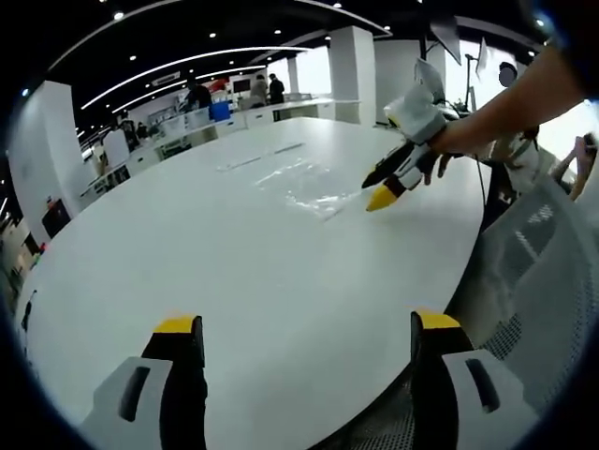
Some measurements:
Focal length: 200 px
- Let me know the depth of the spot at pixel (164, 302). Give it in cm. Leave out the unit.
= 19.7
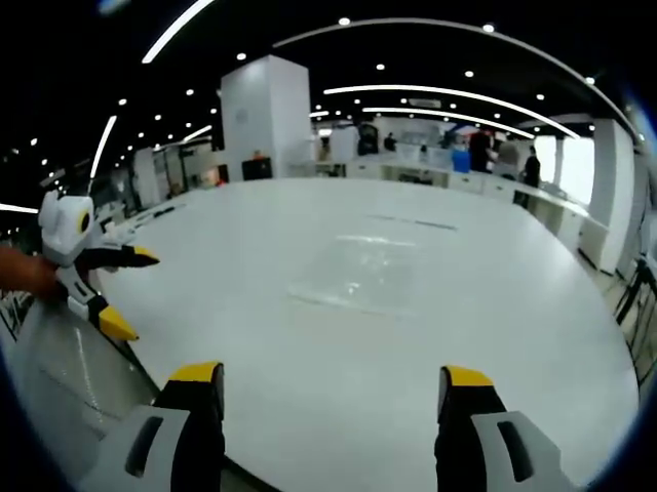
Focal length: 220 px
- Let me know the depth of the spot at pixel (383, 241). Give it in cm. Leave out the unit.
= 43.2
